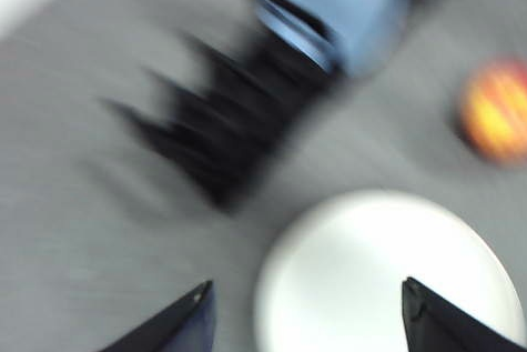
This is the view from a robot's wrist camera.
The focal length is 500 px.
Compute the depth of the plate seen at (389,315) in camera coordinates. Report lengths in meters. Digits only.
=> 0.425
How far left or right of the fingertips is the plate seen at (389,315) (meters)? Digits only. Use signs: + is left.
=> -0.068
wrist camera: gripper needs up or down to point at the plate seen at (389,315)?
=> down
